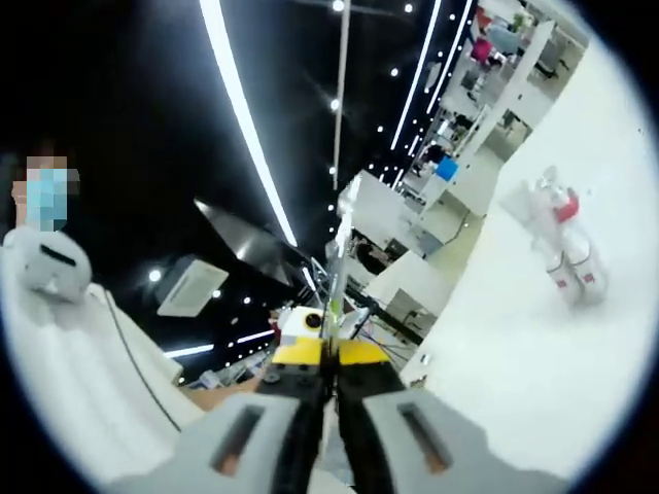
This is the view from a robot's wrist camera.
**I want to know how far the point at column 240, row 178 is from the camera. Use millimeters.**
2448

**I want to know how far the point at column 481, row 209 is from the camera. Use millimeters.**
2369

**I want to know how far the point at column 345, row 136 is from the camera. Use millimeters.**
3612

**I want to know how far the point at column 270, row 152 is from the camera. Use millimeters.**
2609

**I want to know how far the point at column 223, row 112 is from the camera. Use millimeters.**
1661

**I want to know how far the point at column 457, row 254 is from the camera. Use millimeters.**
2674

